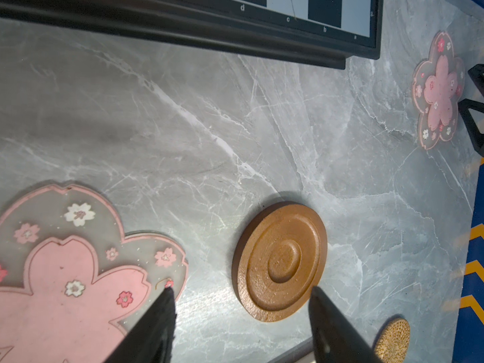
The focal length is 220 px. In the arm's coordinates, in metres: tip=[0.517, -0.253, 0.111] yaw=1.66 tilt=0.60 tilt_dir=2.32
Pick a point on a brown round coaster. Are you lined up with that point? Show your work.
Brown round coaster: at (282, 245)
Spot straight below the gripper: (183, 230)
Offset right in the image ≈ 0.095 m
Offset up in the image ≈ -0.029 m
Image right, in the arm's axes = (cos(yaw), sin(yaw)) = (cos(1.66), sin(1.66)) = (-0.089, 0.996)
Image up, in the arm's axes = (-sin(yaw), cos(yaw)) = (-0.996, -0.089)
Move = offset right * image right + offset up * image up = 0.095 * (-0.089, 0.996) + (-0.029) * (-0.996, -0.089) = (0.020, 0.097) m
Target = tip + move = (0.517, -0.253) + (0.020, 0.097) = (0.537, -0.156) m
Length of the move = sqrt(0.020^2 + 0.097^2) = 0.099 m
Lined up (within 0.02 m)? 0.099 >= 0.02, so no
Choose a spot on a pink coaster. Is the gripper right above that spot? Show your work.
Pink coaster: at (440, 73)
Spot straight below the gripper: (183, 230)
Offset right in the image ≈ 0.384 m
Offset up in the image ≈ 0.161 m
Image right, in the arm's axes = (cos(yaw), sin(yaw)) = (cos(1.66), sin(1.66)) = (-0.089, 0.996)
Image up, in the arm's axes = (-sin(yaw), cos(yaw)) = (-0.996, -0.089)
Move = offset right * image right + offset up * image up = 0.384 * (-0.089, 0.996) + 0.161 * (-0.996, -0.089) = (-0.195, 0.368) m
Target = tip + move = (0.517, -0.253) + (-0.195, 0.368) = (0.322, 0.115) m
Length of the move = sqrt((-0.195)^2 + 0.368^2) = 0.416 m
Lined up (within 0.02 m)? 0.416 >= 0.02, so no
